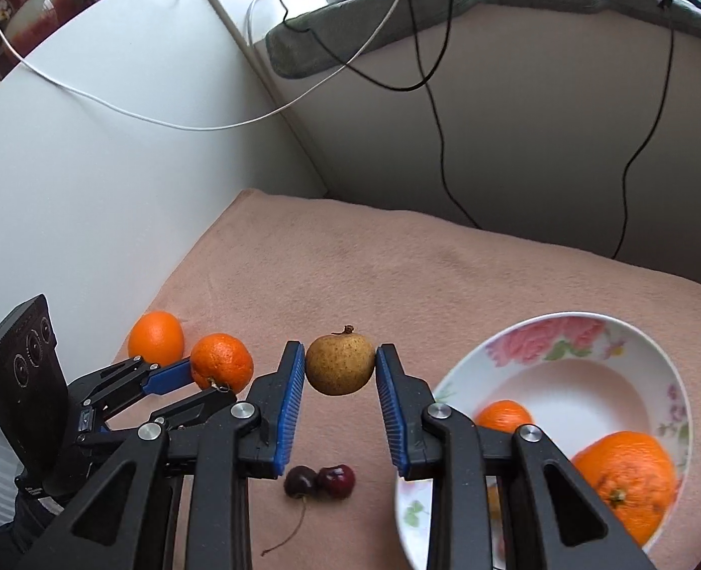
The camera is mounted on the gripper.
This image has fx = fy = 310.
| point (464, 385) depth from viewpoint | 6.3 inches |
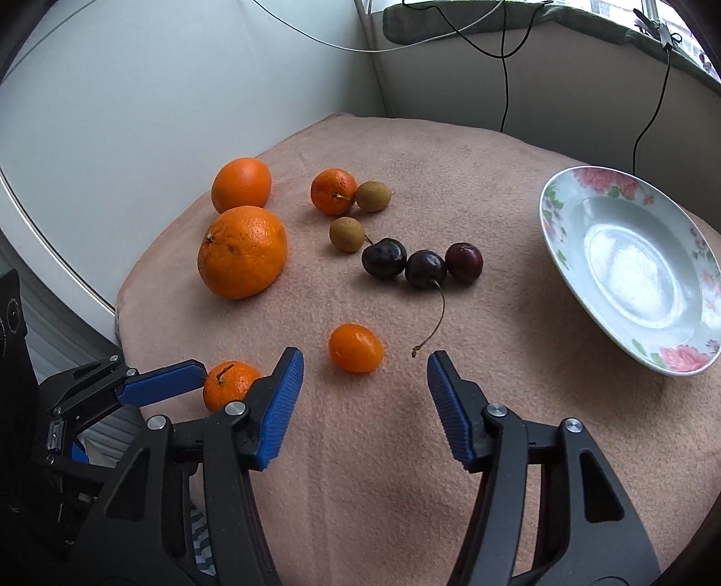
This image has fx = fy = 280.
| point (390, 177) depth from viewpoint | 10.0 inches |
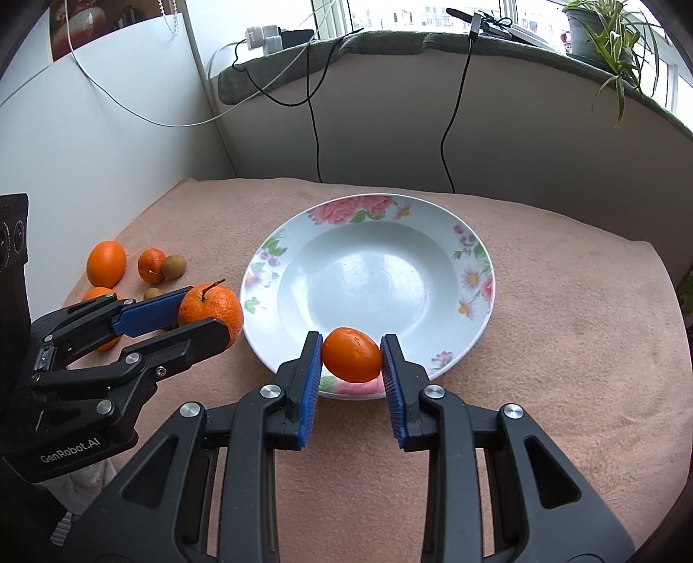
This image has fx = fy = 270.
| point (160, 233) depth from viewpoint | 13.1 inches |
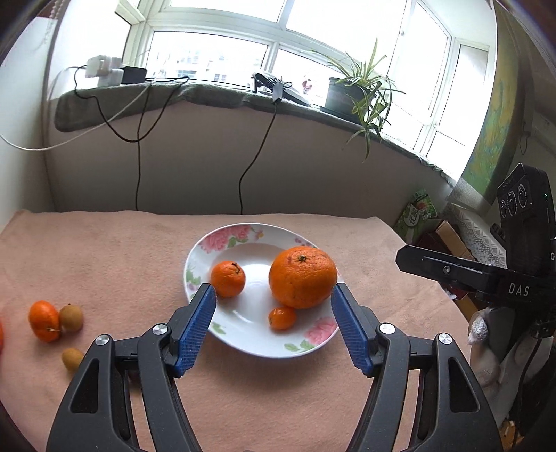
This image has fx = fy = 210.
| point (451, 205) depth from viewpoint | 35.2 inches |
